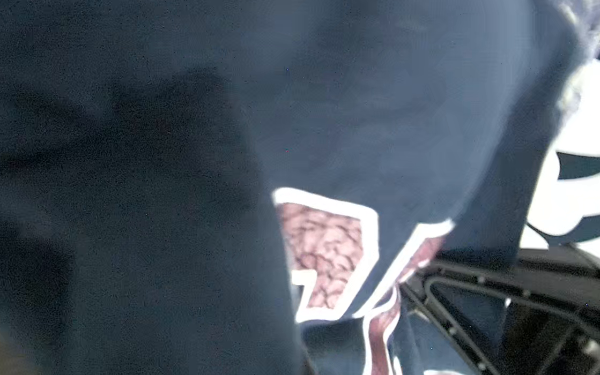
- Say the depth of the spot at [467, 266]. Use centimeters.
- 17.3 cm
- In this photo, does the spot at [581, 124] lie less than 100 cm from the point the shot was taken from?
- yes
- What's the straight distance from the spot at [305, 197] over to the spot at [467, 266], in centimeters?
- 11.2 cm
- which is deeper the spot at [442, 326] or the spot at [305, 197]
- the spot at [442, 326]
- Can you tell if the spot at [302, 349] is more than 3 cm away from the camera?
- yes
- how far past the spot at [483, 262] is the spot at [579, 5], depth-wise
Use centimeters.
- 7.2 cm
